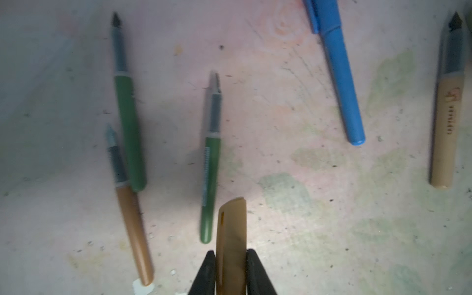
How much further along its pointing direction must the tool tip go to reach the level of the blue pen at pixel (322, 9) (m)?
Roughly 0.084 metres ahead of the tips.
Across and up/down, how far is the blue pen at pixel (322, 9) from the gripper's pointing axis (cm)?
The sideways and vertical offset from the gripper's axis to the blue pen at pixel (322, 9) is 6.4 centimetres right and 12.2 centimetres up.
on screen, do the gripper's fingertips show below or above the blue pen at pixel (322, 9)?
The gripper's fingertips appear below the blue pen at pixel (322, 9) in the image.
